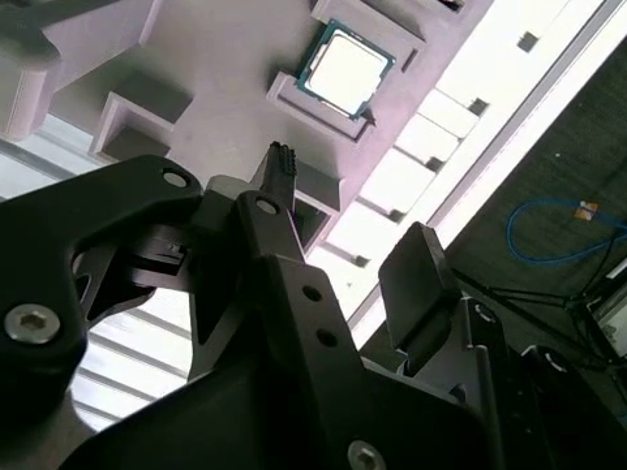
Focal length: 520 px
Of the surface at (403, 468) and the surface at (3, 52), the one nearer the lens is the surface at (403, 468).
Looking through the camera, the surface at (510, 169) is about 30.5 cm away.
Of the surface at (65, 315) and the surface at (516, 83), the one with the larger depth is the surface at (516, 83).
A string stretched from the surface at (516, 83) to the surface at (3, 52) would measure 24.3 cm.
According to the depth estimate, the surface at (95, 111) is 28.9 cm from the camera.
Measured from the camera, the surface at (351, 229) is 33.0 cm away.
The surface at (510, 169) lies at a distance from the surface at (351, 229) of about 10.1 cm.
